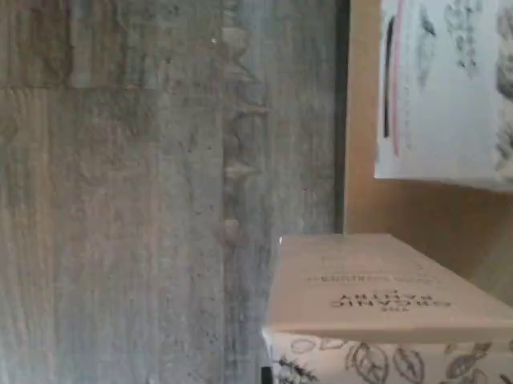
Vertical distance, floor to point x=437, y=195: 2.9 inches
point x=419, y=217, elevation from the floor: 2.8 inches
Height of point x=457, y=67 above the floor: 8.8 inches
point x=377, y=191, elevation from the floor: 2.8 inches
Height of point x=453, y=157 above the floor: 8.6 inches
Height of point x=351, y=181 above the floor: 2.7 inches
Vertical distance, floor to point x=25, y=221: 0.0 inches
